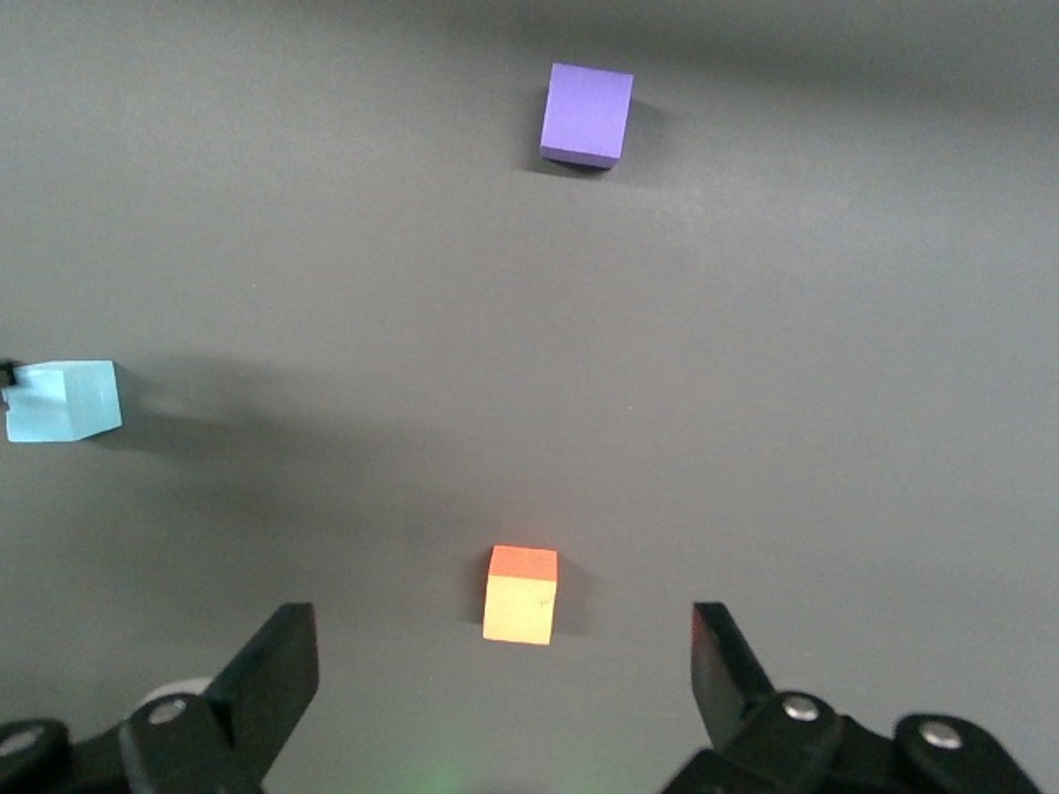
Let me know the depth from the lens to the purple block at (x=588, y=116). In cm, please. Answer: Roughly 47.6 centimeters from the viewpoint.
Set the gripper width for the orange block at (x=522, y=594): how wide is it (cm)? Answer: Just about 6.2 centimeters.
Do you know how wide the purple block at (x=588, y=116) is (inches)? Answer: Best guess: 2.4 inches.
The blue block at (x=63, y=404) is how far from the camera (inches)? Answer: 21.0 inches.
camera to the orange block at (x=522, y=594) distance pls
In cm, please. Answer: It's 55.6 centimeters away.
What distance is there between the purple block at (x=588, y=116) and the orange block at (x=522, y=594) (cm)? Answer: Around 39.3 centimeters.
